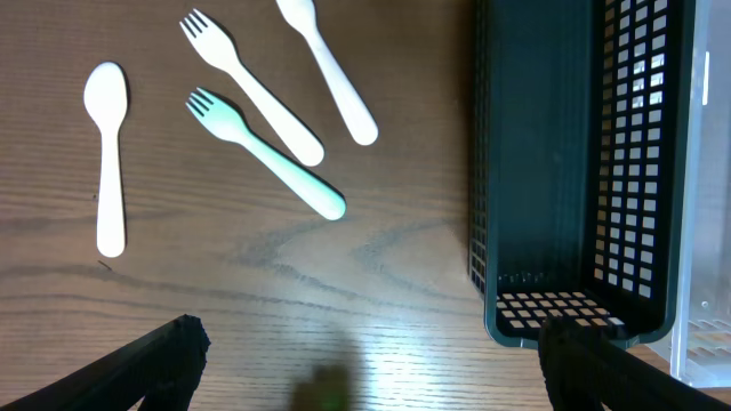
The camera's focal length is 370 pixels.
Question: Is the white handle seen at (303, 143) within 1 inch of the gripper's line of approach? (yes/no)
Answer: No.

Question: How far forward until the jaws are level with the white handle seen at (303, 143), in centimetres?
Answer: 22.9

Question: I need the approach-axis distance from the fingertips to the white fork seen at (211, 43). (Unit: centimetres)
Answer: 25.4

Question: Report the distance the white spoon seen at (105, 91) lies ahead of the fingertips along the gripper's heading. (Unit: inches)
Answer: 9.4

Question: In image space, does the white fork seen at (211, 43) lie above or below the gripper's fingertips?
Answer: Above.

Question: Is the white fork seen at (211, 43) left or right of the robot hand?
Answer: left

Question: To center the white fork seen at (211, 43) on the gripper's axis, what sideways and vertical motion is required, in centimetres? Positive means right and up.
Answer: [-12.6, 5.9]

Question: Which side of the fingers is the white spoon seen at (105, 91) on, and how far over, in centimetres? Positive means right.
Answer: -21.4

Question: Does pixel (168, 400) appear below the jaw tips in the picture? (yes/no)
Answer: Yes.

